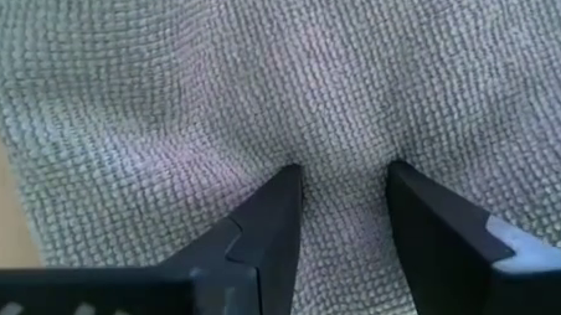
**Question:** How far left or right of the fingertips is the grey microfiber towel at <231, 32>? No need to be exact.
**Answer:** left 3 centimeters

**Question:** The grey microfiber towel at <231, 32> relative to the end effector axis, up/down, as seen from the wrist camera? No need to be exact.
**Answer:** up 4 centimeters

